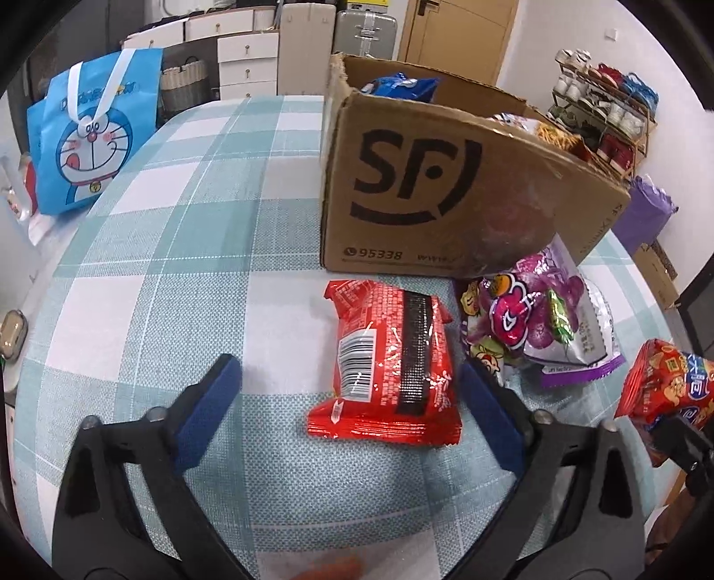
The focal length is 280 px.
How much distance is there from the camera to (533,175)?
10.6 cm

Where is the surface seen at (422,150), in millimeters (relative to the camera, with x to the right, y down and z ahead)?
(30, -53, 101)

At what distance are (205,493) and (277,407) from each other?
0.059 metres

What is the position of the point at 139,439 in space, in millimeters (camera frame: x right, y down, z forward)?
(-56, 42, 47)

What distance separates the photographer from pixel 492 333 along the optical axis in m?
0.119

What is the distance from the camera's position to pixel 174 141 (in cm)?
27.8

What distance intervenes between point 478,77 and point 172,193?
2.657 meters

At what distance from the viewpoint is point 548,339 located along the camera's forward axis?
9.6cm

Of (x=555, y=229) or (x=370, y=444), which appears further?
(x=555, y=229)

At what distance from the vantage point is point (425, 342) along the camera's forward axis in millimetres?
113

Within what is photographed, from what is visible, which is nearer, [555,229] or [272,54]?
[555,229]

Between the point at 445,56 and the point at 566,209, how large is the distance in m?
2.412

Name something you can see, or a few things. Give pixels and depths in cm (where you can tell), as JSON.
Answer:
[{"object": "cardboard SF box", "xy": [446, 179], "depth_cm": 11.3}, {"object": "red snack packet", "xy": [388, 362], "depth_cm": 10.7}, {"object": "shoe rack", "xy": [603, 112]}, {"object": "blue cartoon tote bag", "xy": [89, 143]}]

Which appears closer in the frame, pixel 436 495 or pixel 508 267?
pixel 436 495

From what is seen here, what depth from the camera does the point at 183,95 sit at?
3.783 feet

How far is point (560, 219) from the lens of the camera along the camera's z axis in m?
0.129

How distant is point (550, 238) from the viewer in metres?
0.142

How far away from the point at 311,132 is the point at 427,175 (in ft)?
0.822
